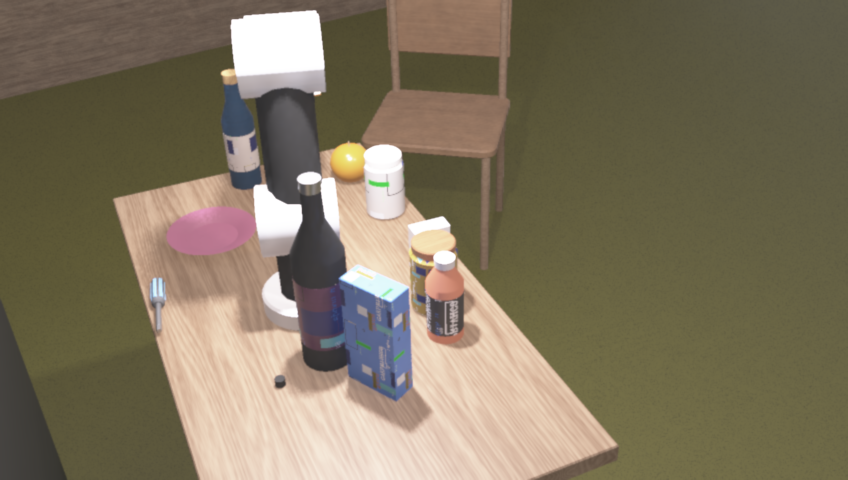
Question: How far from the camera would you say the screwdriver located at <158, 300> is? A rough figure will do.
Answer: about 1.4 m

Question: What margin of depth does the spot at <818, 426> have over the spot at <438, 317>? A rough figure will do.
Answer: about 1.1 m

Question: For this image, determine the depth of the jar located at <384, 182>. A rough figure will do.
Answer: about 1.6 m

